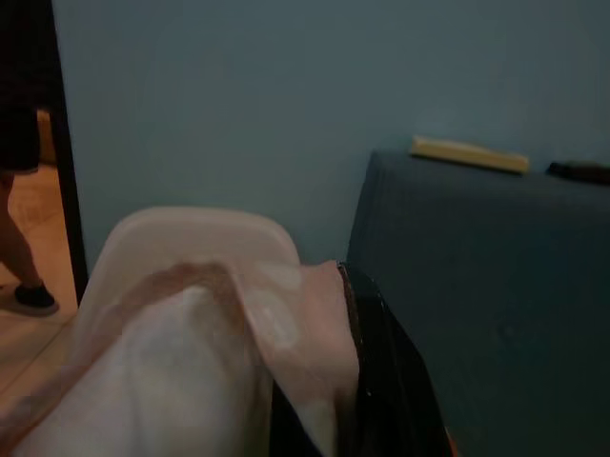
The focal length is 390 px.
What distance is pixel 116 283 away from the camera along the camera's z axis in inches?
20.95

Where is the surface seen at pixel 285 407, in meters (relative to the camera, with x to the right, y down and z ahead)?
(-0.003, 0.028, 0.059)

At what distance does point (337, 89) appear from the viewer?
530 millimetres

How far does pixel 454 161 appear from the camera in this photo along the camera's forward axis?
51.7 centimetres

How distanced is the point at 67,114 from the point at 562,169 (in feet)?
2.363

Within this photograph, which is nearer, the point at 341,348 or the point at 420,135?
the point at 341,348

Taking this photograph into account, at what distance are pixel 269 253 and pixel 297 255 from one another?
0.065m

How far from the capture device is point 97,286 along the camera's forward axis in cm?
53.0

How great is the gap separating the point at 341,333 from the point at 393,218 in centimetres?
43.7

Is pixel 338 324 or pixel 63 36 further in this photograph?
pixel 63 36

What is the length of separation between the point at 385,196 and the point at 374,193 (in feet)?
0.063

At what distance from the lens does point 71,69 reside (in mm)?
534

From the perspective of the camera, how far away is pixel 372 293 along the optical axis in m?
0.076

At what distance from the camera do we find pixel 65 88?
54.5 centimetres

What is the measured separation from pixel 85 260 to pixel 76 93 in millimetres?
268

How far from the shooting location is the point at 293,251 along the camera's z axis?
1.889 feet

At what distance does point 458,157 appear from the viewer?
513 millimetres

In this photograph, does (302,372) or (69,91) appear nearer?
(302,372)

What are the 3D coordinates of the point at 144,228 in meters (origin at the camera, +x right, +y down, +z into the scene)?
(-0.229, 0.007, 0.542)

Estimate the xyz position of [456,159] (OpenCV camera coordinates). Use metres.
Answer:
(0.200, -0.085, 0.514)

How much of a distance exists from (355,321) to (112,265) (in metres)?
0.543
